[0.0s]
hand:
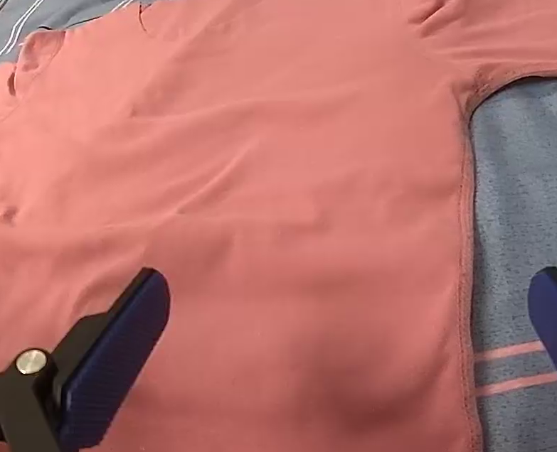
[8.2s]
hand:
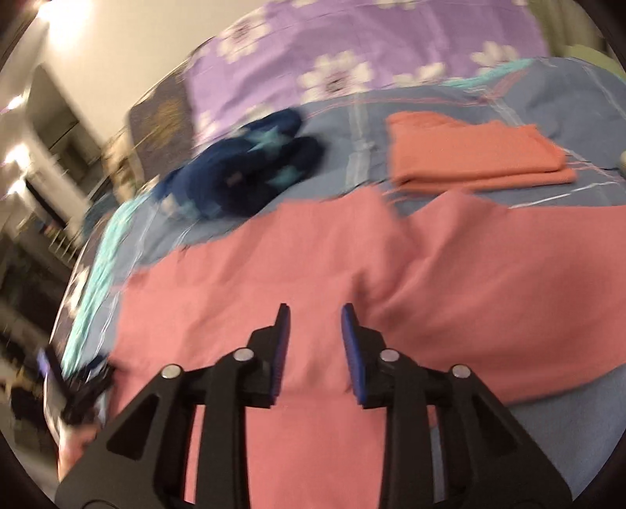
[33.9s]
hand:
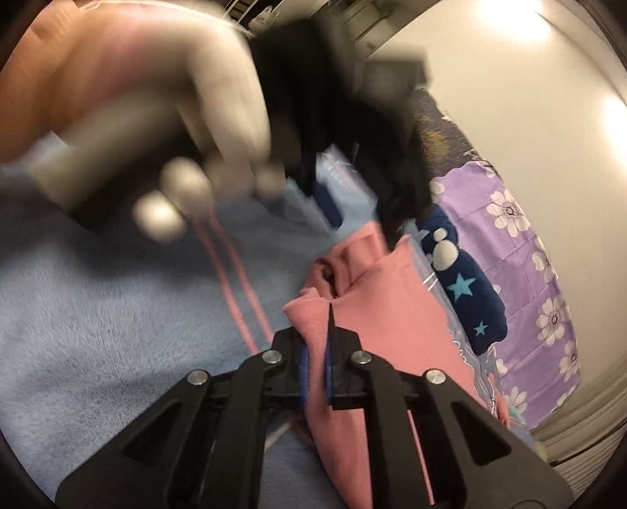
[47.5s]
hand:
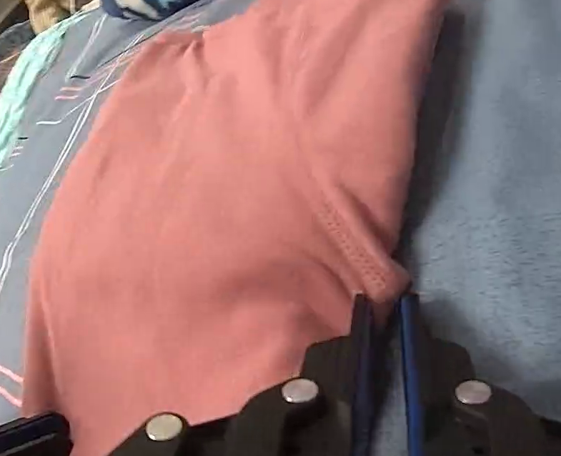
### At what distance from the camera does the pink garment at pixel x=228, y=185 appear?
I'd say 6.5 inches.

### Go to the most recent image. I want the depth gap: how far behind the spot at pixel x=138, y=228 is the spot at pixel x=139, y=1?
It's 11.2 inches farther away.

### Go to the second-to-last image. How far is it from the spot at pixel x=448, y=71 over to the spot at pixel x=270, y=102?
approx 63.2 inches

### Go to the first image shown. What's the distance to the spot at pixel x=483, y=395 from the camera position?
5.3 inches or so.

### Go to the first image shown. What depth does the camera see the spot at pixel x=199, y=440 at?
Somewhere near 5.8 inches.

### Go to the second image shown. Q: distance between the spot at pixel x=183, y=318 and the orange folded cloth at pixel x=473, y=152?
It comes to 13.4 inches.

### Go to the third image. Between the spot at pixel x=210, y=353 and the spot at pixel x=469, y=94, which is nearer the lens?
The spot at pixel x=210, y=353 sits closer.

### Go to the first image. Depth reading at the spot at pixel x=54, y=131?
About 11.6 inches from the camera.

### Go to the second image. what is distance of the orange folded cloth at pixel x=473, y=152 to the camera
Estimated at 7.0 inches.

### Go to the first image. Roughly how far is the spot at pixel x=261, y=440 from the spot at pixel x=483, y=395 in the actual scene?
Around 3.1 inches.

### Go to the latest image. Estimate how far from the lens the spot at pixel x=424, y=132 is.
5.8 inches, roughly.

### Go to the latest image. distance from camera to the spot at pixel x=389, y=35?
6.0 inches or so.

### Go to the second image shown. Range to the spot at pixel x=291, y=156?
The spot at pixel x=291, y=156 sits about 12.8 inches away.

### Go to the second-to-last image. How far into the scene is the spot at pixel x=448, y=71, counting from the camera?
Close to 39.1 inches.

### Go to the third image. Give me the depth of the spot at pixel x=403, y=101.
I'd say 3.2 inches.

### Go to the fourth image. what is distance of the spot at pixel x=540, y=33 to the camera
5.4 inches from the camera.

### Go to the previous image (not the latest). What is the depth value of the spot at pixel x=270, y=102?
Maybe 3.3 inches.

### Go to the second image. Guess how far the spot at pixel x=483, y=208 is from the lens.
5.5 inches, roughly.

